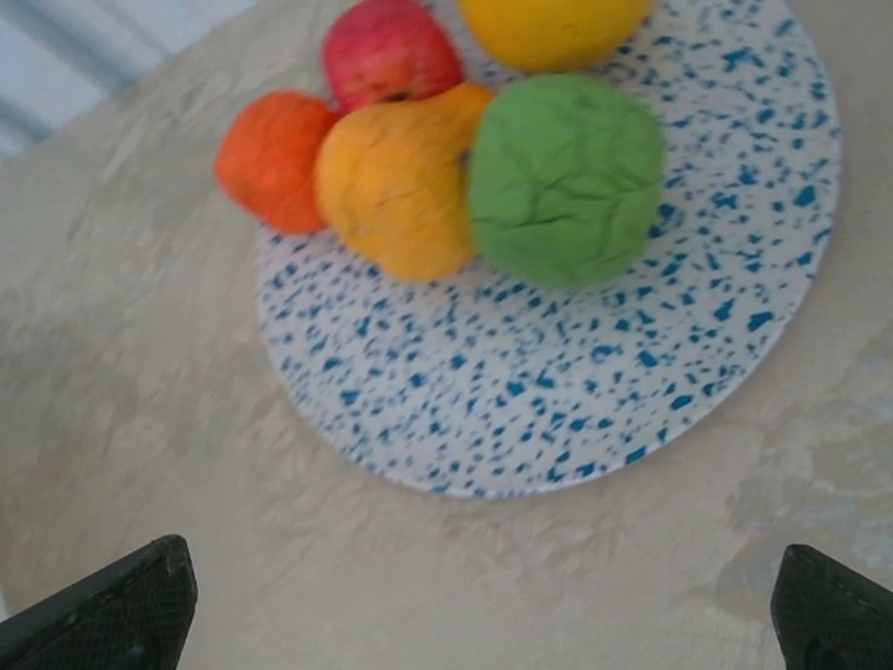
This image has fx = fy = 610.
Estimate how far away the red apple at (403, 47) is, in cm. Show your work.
Real span ≈ 5.2 cm
Opposite edges: (322, 62), (448, 39)
Span in the image = √((448 - 322)² + (62 - 39)²) = 128 px
Distance from the camera = focal length × real span / span in the image = 610 × 5.2 / 128 = 24.8 cm
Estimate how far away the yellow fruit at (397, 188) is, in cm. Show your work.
Real span ≈ 6.4 cm
Opposite edges: (388, 273), (408, 103)
Span in the image = √((408 - 388)² + (273 - 103)²) = 171 px
Distance from the camera = focal length × real span / span in the image = 610 × 6.4 / 171 = 22.8 cm
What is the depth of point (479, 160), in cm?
19.4
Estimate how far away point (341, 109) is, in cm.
25.3
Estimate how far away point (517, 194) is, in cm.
18.8
